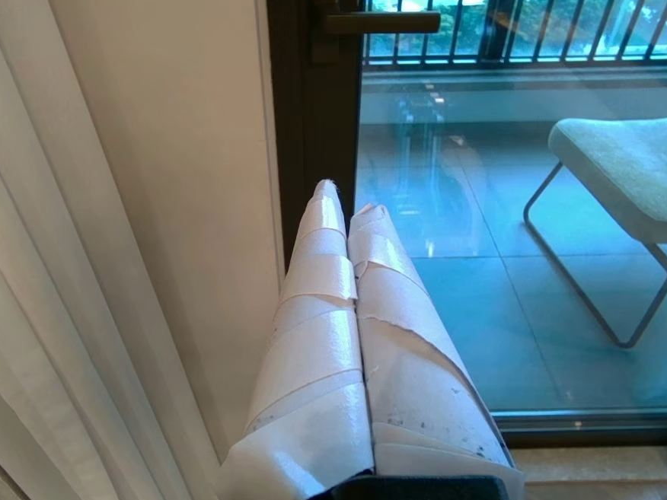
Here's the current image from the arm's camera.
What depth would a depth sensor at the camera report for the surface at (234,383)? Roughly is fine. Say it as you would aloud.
Eighty-seven centimetres

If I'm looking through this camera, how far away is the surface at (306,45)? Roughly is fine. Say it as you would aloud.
Fifty-five centimetres

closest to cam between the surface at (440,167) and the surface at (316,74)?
The surface at (316,74)

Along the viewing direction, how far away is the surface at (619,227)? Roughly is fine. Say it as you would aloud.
Eighty-nine centimetres

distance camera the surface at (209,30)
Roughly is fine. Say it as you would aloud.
Fifty centimetres

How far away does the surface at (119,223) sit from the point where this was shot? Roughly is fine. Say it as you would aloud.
Fifty-five centimetres

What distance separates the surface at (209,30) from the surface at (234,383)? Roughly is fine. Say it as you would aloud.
Fifty-nine centimetres

